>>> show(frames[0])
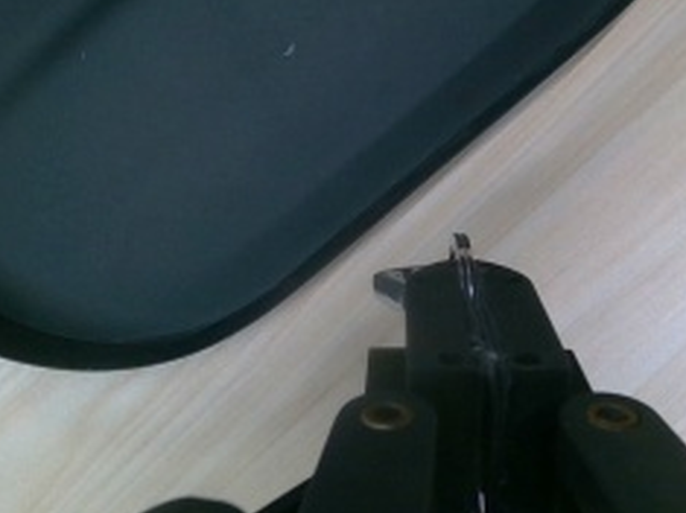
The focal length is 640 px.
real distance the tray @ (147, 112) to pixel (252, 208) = 1.8 inches
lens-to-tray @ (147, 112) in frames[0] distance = 8.4 inches
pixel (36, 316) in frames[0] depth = 8.7 inches
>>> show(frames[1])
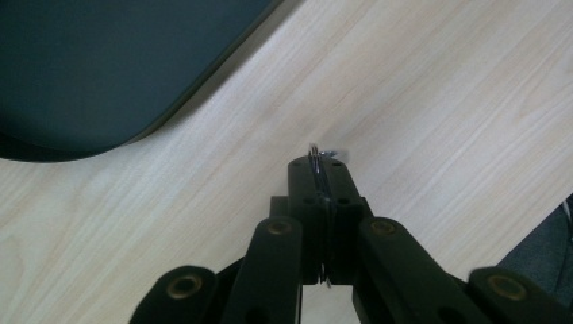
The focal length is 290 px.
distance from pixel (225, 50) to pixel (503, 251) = 9.3 inches
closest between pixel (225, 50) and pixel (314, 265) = pixel (314, 265)
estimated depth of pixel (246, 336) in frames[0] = 8.9 inches
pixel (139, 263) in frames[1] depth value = 7.3 inches
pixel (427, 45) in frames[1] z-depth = 7.0 inches
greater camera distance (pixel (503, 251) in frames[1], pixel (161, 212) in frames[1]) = pixel (503, 251) in frames[1]
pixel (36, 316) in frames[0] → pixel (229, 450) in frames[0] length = 3.1 inches
